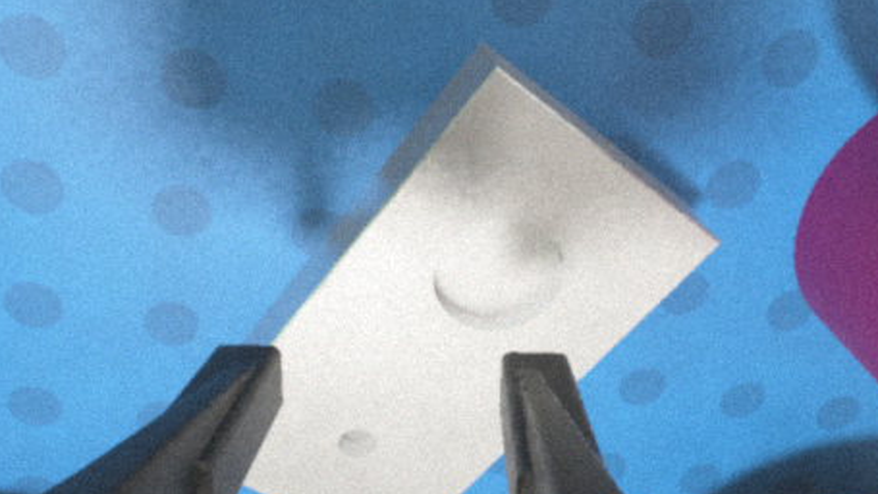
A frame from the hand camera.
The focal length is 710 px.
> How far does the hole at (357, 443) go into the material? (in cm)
0.5
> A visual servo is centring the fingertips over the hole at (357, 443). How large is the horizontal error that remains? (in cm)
4.6
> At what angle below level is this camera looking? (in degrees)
60
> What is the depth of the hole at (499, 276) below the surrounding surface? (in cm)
0.5
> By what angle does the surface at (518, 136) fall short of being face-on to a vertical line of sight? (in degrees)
0
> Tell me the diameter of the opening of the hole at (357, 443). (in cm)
0.9
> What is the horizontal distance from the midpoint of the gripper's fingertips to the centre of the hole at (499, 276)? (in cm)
2.3
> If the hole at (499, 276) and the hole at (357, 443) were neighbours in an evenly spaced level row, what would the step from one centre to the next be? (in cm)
5.4
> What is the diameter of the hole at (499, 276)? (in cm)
2.7
